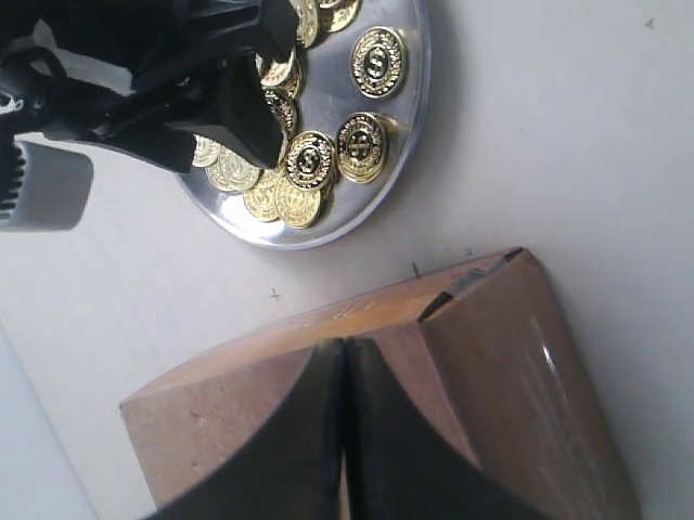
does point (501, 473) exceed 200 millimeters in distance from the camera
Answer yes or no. No.
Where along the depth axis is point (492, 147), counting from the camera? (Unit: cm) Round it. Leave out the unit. 25
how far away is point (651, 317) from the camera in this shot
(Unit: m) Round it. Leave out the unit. 0.22
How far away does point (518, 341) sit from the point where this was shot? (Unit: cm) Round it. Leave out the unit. 20
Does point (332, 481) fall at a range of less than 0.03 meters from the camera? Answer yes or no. No.
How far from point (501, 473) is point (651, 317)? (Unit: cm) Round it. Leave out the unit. 10
